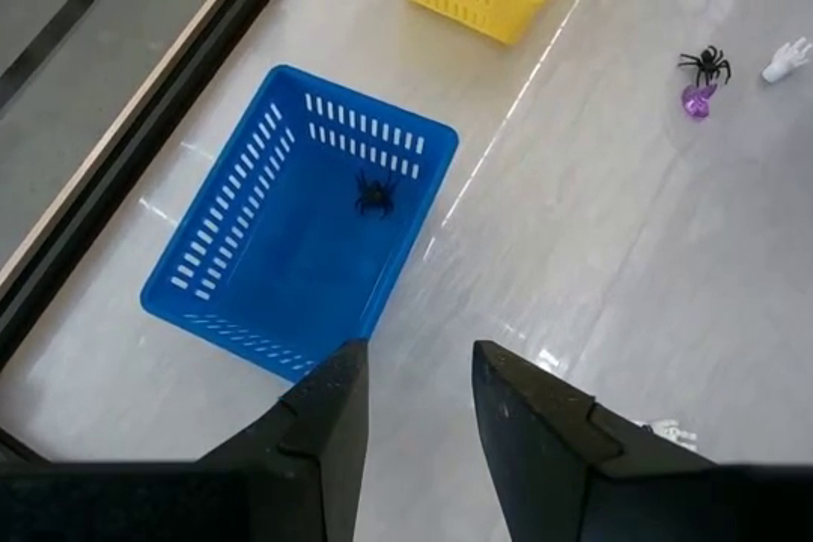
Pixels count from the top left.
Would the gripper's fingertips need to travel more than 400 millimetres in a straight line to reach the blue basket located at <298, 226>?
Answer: no
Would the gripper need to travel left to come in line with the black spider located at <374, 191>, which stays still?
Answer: yes
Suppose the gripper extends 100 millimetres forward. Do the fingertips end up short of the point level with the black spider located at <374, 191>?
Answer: yes
